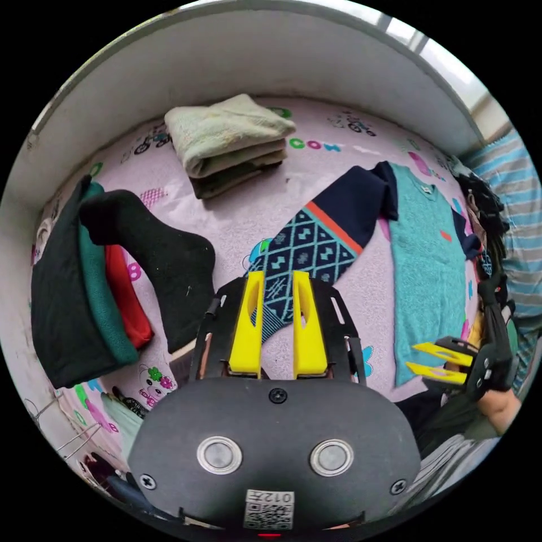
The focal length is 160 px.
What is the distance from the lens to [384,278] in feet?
0.84

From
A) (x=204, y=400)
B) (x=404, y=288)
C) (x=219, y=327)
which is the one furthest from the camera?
(x=404, y=288)

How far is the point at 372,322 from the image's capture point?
0.25 metres

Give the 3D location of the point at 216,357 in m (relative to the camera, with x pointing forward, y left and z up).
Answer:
(0.065, 0.026, -0.037)

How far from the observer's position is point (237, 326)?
80mm

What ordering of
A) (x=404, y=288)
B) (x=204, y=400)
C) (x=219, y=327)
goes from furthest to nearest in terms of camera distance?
(x=404, y=288) → (x=219, y=327) → (x=204, y=400)

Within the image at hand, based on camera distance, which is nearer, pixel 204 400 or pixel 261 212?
pixel 204 400

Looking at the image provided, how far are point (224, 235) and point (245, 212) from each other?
5.9 cm

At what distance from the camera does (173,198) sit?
264mm

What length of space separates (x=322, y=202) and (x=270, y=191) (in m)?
0.10

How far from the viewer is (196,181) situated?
22.7cm

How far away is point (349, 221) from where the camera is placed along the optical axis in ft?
0.85

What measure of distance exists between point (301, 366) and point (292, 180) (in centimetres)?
32.1

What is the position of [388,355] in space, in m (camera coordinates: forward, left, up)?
(0.237, -0.226, -0.154)

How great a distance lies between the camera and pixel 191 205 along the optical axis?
10.47 inches

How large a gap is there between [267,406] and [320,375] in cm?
2.9

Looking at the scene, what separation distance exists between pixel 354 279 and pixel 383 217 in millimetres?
150

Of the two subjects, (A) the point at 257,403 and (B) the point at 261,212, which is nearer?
(A) the point at 257,403

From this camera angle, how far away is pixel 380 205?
246mm

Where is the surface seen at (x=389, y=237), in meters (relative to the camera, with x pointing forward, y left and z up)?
(0.255, -0.226, 0.074)

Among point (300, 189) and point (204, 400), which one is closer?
point (204, 400)

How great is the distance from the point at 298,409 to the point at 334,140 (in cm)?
45.0

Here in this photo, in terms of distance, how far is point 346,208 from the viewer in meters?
0.26
